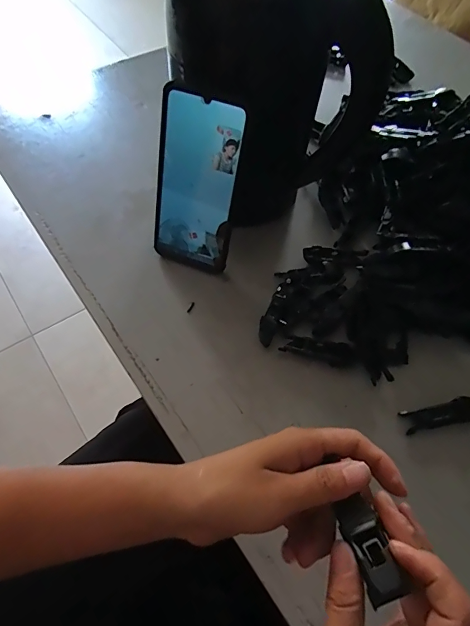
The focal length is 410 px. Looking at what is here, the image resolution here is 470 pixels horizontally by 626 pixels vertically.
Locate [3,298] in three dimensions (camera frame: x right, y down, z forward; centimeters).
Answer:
(-57.3, -3.6, 101.4)

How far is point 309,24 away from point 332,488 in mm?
318

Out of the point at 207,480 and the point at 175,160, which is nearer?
the point at 207,480

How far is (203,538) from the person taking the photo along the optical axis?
240 millimetres

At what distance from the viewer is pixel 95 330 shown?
102.1cm

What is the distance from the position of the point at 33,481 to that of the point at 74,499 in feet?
0.103

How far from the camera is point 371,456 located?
252mm

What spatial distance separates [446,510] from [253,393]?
0.182 m

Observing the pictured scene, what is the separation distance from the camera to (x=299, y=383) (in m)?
0.376

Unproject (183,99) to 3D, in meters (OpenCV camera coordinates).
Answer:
(-0.042, -0.175, 0.334)

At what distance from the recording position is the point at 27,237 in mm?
1191

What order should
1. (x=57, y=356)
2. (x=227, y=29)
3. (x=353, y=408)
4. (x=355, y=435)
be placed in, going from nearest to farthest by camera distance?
(x=355, y=435), (x=227, y=29), (x=353, y=408), (x=57, y=356)

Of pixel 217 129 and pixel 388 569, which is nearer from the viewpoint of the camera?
pixel 388 569

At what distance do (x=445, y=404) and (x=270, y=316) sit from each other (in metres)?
0.174

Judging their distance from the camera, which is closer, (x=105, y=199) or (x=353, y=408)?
(x=353, y=408)

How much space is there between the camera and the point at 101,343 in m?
1.007

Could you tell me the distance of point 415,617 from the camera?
21.1cm

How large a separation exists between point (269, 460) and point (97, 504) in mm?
103

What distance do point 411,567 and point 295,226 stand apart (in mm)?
351

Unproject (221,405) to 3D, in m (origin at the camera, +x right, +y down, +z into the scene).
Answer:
(-0.012, 0.083, 0.368)

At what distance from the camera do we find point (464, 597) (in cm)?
19.3

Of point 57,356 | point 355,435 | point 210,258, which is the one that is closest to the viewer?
point 355,435

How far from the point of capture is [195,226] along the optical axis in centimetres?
40.7
